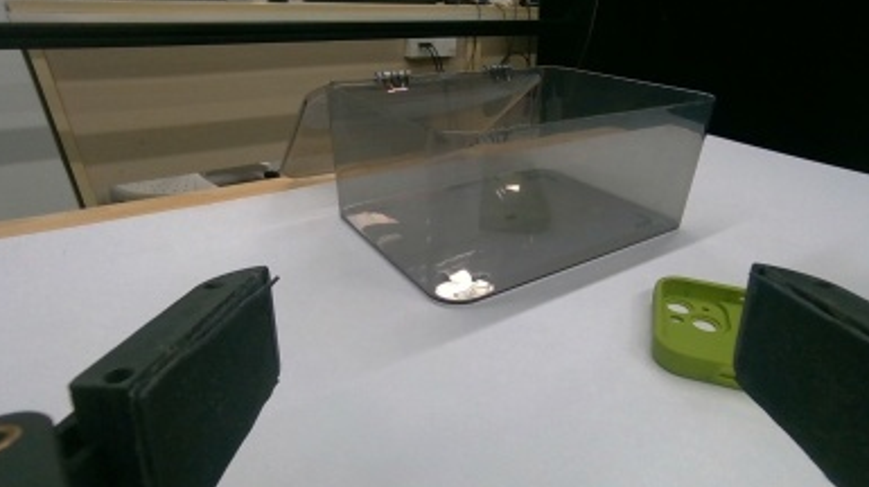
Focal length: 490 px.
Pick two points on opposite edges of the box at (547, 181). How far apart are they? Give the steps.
Real size ≈ 25.1 cm
Edge pixels: (339, 190), (690, 176)
Apparent size = √((690 - 339)² + (190 - 176)²) = 351 px
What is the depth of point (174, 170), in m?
1.331
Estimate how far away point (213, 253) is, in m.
0.323
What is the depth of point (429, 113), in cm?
40.1
